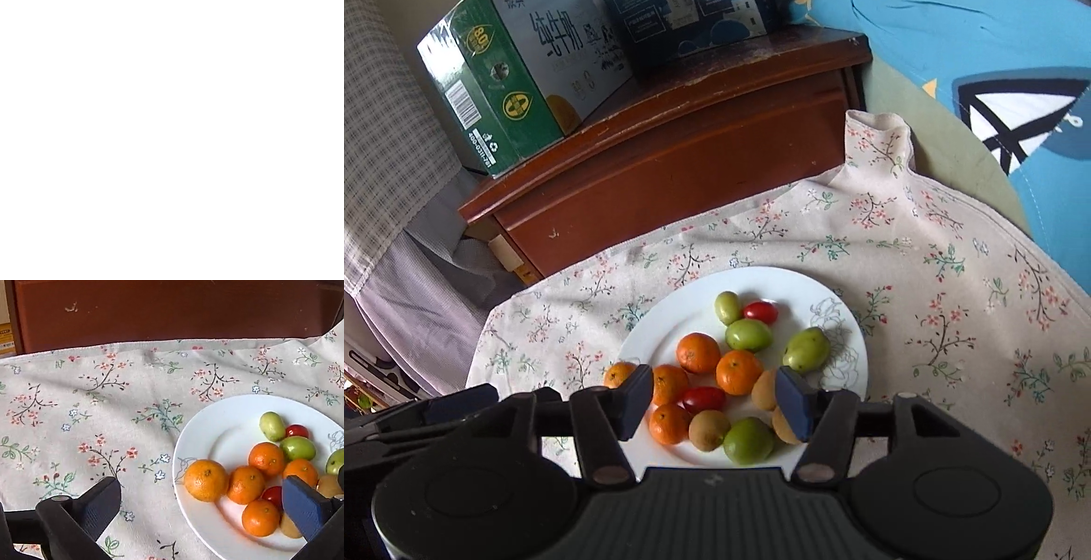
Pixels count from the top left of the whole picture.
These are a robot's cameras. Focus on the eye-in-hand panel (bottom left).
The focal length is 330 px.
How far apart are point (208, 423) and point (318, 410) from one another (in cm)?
14.1

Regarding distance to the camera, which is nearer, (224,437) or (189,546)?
(189,546)

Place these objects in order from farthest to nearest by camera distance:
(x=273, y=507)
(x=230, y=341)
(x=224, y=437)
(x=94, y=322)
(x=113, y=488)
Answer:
(x=230, y=341) → (x=94, y=322) → (x=224, y=437) → (x=273, y=507) → (x=113, y=488)

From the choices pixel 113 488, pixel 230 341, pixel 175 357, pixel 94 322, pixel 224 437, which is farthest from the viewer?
pixel 230 341

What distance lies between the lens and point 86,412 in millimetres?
317

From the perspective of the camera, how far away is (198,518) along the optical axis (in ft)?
0.795

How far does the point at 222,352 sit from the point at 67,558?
0.367 metres

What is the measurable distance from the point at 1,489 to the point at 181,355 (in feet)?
0.810

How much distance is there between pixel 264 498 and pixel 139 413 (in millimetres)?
145

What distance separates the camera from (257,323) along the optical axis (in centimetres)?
40.3

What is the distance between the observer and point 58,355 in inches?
14.04

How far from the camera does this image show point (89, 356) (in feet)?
1.196

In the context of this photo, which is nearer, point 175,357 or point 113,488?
point 113,488

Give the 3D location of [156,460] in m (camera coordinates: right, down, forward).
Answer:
(-0.014, 0.036, 0.289)

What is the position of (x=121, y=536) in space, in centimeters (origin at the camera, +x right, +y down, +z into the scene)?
(-4.0, 8.9, 23.7)

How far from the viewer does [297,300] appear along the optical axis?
15.14 inches

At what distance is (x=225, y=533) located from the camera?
0.780ft

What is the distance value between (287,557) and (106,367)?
0.270m

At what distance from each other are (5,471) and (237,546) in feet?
0.682

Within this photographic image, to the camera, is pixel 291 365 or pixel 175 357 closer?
pixel 175 357

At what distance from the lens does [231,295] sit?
0.360 m

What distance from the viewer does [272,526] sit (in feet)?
0.761

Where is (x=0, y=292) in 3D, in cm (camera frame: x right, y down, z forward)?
(-25.4, -18.0, 39.8)
